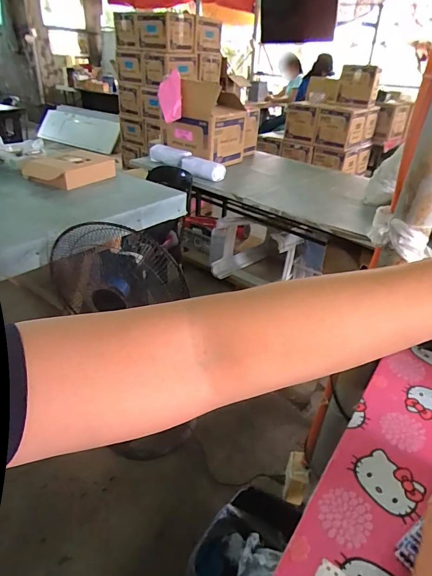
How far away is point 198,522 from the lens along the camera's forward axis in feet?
3.74

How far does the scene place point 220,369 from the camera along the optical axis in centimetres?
23.3

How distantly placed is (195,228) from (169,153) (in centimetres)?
53.2

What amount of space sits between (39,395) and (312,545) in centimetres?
37.7

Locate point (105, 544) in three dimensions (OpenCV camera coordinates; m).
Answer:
(-0.338, 0.784, 1.107)

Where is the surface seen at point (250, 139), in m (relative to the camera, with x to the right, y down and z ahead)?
(0.231, -0.991, 2.415)

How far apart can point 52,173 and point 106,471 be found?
1.10m

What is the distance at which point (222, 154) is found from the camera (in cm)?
217.9

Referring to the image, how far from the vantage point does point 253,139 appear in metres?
2.42

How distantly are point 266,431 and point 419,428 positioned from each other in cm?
100.8

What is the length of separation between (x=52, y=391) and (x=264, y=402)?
4.703 ft

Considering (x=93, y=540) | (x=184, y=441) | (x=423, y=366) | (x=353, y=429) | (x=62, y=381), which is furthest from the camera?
(x=184, y=441)

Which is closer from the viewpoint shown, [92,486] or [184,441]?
[92,486]

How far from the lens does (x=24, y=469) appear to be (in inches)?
50.76

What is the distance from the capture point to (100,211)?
121.6 centimetres

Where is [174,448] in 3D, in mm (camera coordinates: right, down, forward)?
(-158, 606, 1371)

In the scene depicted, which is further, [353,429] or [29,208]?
[29,208]

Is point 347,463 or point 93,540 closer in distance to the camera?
point 347,463

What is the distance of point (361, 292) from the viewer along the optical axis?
0.750ft

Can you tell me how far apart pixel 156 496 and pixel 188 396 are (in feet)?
3.90

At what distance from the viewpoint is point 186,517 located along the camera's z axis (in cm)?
115.7

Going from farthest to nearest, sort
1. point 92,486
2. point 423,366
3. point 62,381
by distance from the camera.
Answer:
1. point 92,486
2. point 423,366
3. point 62,381

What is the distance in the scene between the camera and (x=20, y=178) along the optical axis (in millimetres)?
1424
